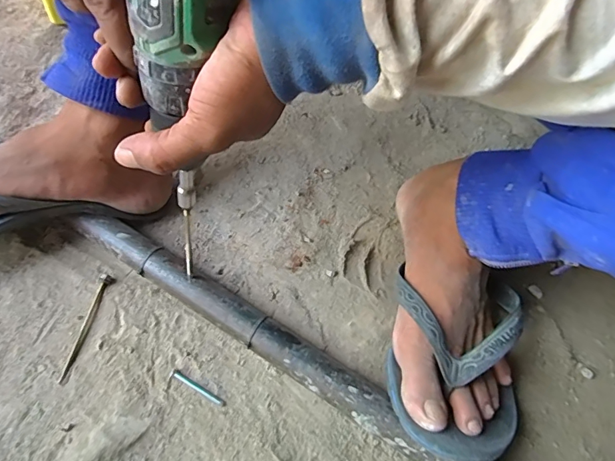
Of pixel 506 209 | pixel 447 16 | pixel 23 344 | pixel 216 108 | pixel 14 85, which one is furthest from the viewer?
pixel 14 85

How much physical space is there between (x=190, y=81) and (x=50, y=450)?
301mm

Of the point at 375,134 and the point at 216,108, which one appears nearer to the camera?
the point at 216,108

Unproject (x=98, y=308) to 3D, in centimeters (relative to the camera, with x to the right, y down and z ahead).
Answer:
(-18.7, 6.8, 39.1)

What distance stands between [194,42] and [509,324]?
0.31 metres

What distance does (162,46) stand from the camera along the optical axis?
7.87 inches

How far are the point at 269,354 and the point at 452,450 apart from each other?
0.15 metres

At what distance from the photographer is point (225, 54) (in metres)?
0.20

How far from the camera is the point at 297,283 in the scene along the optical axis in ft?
1.36

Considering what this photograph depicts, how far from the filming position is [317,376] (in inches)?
13.80

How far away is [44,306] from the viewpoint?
0.39 meters

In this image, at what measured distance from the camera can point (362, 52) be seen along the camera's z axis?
7.64 inches

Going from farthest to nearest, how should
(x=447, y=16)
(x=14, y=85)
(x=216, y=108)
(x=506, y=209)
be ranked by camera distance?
(x=14, y=85), (x=506, y=209), (x=216, y=108), (x=447, y=16)

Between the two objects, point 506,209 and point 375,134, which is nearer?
point 506,209

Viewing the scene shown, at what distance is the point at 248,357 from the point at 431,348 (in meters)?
0.15

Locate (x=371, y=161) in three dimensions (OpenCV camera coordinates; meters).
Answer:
(0.074, -0.081, 0.507)

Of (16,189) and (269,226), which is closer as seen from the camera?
(16,189)

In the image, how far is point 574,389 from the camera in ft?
1.29

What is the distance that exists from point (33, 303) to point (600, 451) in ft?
1.61

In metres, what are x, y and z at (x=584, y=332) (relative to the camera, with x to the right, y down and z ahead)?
(0.257, 0.093, 0.423)

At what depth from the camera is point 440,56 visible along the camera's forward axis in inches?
7.72

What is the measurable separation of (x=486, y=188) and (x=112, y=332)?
1.092ft

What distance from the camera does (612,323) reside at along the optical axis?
1.412 feet
